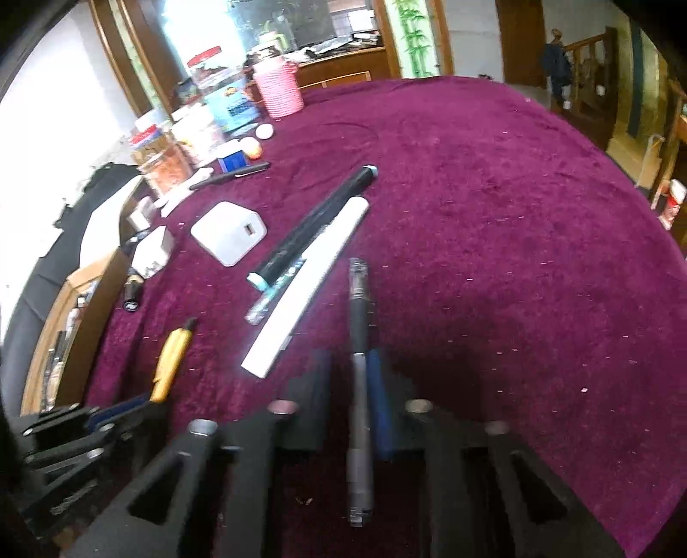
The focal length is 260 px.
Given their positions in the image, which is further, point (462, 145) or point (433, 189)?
point (462, 145)

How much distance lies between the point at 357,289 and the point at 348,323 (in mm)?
20

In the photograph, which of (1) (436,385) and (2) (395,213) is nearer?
(1) (436,385)

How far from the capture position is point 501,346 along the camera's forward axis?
0.12m

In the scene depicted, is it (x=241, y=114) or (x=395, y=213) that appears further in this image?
(x=241, y=114)

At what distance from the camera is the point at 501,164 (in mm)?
208

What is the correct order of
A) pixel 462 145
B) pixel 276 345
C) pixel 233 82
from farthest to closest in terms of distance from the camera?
pixel 233 82 → pixel 462 145 → pixel 276 345

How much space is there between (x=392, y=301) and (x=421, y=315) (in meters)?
0.02

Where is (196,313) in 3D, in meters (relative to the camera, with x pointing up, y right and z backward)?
(-0.018, -0.115, -0.181)

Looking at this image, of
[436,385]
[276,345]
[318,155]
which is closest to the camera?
[436,385]

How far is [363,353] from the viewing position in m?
0.13

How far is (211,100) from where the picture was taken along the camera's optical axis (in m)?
0.38

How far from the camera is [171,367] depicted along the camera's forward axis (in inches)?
5.87

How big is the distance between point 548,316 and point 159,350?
26.9cm

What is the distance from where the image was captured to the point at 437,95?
38.4 cm

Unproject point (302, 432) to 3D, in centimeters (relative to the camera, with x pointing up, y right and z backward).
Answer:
(-4.3, -1.3, -7.0)

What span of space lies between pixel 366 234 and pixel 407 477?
15.3 centimetres

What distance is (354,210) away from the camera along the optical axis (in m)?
0.19

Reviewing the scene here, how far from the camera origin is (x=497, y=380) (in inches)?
4.22

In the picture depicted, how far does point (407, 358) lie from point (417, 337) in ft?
0.04

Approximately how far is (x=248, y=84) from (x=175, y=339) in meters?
0.54

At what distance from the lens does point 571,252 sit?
0.439 feet

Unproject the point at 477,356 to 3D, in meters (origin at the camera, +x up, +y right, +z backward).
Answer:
(-0.033, 0.066, -0.117)
